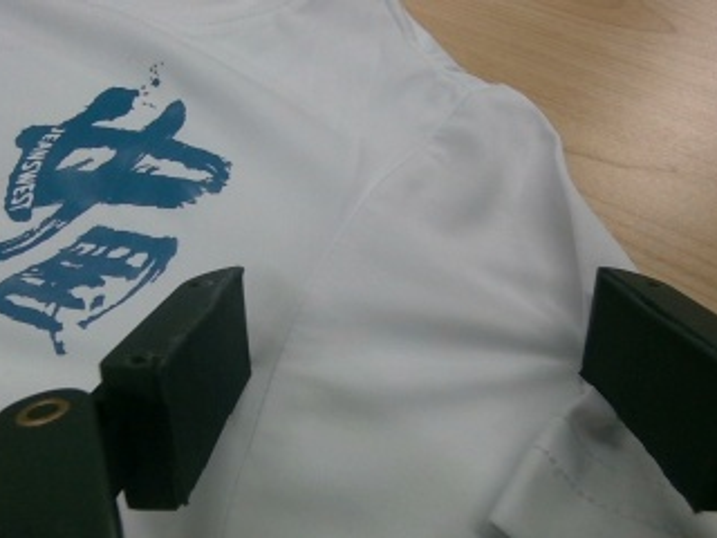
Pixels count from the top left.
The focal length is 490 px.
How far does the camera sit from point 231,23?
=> Point 231,23 sits about 166 millimetres away.
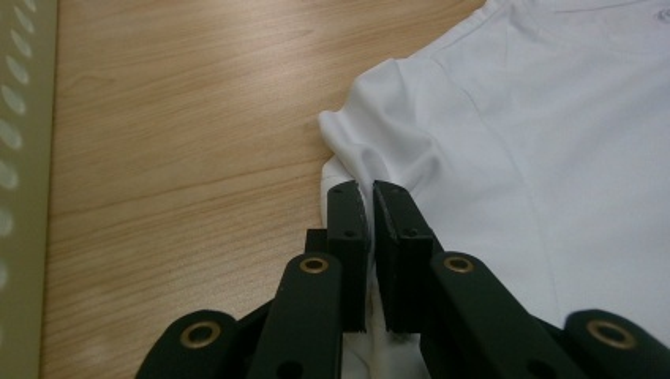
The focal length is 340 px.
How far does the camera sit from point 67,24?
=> Point 67,24 sits about 165 millimetres away.
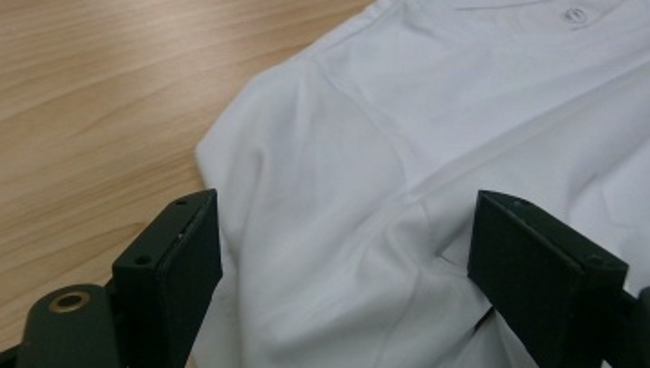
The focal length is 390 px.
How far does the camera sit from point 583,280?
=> Point 583,280 sits about 66 millimetres away.
